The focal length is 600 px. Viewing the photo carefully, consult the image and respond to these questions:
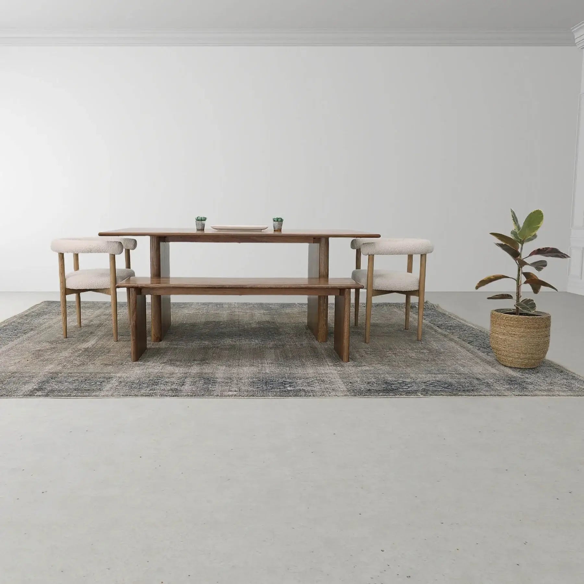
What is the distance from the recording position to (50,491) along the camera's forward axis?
6.31 ft

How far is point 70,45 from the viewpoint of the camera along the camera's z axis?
628cm

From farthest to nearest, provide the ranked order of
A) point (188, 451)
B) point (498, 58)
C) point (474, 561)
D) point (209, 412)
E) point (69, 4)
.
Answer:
point (498, 58)
point (69, 4)
point (209, 412)
point (188, 451)
point (474, 561)

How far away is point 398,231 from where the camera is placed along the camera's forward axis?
21.9ft

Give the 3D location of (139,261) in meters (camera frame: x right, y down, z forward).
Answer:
(-1.67, -0.34, 6.61)

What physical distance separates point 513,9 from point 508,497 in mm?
5203

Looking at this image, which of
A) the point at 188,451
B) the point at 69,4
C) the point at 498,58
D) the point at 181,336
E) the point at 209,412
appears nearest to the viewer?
the point at 188,451

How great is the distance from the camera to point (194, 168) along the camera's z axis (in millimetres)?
6484

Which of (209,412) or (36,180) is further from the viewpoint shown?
(36,180)

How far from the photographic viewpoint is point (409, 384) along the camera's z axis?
3.11m

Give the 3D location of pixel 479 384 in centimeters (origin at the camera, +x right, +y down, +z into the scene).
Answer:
(97, 48, 311)

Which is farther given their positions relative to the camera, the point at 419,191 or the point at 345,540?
the point at 419,191

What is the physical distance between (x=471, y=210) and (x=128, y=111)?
3872 mm

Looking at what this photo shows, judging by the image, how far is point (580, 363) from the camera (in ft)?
11.8

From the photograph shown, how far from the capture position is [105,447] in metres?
2.29

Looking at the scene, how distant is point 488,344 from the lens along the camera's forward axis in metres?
4.04

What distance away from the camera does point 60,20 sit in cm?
593

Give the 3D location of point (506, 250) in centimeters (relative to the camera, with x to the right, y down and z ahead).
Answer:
(122, -24, 343)

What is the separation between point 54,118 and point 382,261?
12.7 ft

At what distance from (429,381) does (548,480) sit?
1.15 metres

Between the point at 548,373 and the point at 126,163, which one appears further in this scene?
the point at 126,163

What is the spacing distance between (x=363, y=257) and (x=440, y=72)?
7.07ft

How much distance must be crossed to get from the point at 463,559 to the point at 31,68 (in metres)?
6.44
